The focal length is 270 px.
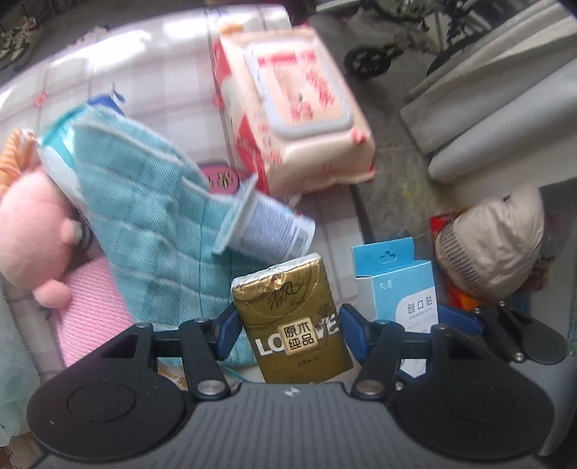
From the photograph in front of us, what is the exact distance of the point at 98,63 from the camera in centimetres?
20.3

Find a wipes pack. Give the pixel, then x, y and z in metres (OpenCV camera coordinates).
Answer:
(296, 112), at (0.005, -0.117, 0.213)

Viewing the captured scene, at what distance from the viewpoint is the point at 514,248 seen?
61.4 cm

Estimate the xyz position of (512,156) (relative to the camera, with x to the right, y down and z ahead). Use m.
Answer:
(0.703, -0.288, 0.596)

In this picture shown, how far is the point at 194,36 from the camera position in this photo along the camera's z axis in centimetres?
24.0

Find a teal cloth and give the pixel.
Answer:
[152,217]

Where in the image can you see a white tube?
[278, 231]

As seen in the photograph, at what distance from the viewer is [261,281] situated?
0.398 feet

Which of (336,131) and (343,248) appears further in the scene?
(343,248)

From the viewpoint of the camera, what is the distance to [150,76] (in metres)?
0.23

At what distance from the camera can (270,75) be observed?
0.697ft

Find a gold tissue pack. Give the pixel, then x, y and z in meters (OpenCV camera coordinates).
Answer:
(292, 321), at (0.001, 0.035, 0.123)

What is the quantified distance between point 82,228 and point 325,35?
1200mm

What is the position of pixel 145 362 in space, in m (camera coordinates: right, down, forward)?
(-0.044, 0.035, 0.068)

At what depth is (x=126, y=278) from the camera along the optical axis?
0.474ft

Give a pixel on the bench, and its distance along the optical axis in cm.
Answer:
(159, 61), 22.7 cm

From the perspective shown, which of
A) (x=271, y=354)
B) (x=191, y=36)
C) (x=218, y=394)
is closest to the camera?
(x=218, y=394)

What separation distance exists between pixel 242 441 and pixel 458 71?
3.103ft

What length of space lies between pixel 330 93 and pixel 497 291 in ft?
2.98

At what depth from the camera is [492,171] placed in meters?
0.69

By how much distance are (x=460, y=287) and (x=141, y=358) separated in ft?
3.13
